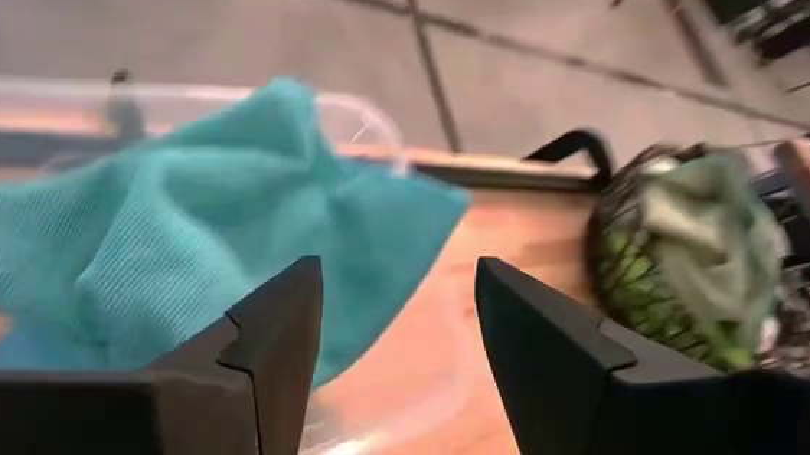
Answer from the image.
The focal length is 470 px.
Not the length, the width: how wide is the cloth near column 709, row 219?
0.122 m.
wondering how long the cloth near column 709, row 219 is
0.215 m.
